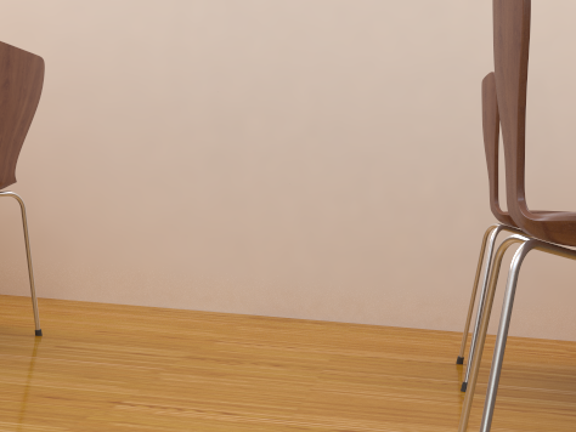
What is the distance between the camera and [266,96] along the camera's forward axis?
349 centimetres

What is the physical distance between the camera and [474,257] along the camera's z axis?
3406mm

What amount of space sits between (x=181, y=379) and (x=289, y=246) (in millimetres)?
1303

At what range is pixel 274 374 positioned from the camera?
2.36m

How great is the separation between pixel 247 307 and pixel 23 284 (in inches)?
29.9

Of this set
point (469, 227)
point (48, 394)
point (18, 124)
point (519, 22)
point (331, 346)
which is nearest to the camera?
point (519, 22)

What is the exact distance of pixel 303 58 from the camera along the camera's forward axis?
347 cm

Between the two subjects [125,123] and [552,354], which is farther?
[125,123]

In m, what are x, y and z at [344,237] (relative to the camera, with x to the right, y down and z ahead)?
(0.18, 0.07, 3.46)

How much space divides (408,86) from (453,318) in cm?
75

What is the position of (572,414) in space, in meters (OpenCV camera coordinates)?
(0.57, 0.39, 2.12)

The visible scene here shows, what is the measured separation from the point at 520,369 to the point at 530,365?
0.09 m

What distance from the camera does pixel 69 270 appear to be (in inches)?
141

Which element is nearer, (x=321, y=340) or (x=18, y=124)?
(x=18, y=124)

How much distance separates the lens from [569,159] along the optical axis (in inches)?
133

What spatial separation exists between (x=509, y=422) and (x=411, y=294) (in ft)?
4.76

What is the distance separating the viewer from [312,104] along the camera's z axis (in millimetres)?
3469

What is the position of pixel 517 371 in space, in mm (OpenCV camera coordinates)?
(566, 386, 2637)

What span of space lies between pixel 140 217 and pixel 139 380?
142cm

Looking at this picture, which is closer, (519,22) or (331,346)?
(519,22)

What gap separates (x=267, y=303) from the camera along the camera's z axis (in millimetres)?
3494

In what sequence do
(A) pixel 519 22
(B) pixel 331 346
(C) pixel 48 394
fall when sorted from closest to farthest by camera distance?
(A) pixel 519 22, (C) pixel 48 394, (B) pixel 331 346

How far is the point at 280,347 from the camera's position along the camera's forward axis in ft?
9.14
